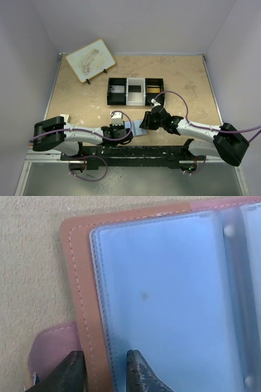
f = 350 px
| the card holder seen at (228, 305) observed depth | 16.0 cm |
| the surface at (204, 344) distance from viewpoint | 15.8 cm |
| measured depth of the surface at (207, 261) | 15.6 cm |
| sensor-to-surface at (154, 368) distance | 15.4 cm |
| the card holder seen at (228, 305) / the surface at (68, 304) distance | 7.1 cm |
